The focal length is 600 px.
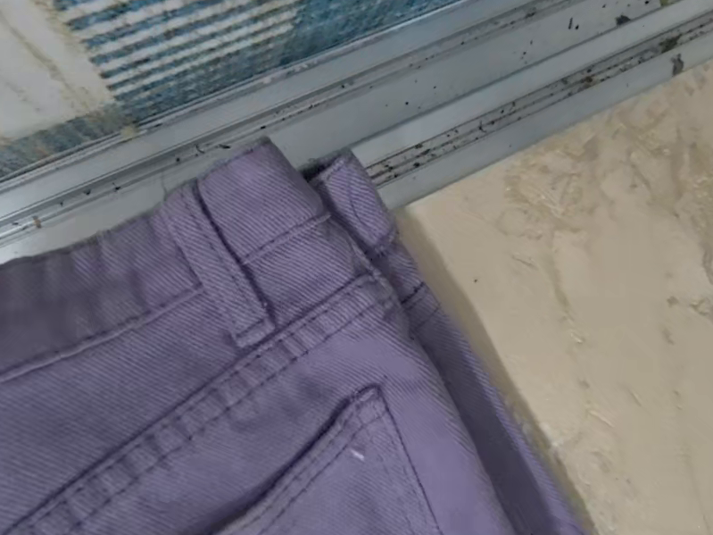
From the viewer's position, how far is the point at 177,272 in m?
0.19

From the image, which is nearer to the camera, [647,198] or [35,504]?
[35,504]

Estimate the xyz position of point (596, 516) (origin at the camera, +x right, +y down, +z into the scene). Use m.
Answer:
(0.097, 0.094, 0.242)

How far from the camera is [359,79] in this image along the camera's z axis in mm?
253

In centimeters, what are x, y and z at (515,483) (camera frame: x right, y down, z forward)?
(6.1, 7.7, 23.0)

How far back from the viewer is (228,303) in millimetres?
188

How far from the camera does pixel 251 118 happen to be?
24.4 cm

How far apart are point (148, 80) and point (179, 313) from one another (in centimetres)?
7.0

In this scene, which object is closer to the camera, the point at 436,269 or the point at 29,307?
the point at 29,307

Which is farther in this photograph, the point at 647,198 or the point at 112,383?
the point at 647,198

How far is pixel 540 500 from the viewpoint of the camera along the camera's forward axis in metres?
0.23

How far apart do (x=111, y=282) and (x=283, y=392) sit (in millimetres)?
61

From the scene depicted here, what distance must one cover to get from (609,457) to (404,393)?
10.5cm

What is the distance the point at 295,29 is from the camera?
206 mm

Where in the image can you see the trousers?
(196, 397)

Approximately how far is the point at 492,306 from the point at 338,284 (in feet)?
0.24

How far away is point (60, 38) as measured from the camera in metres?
0.14

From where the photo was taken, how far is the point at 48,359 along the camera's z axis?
17.3 cm
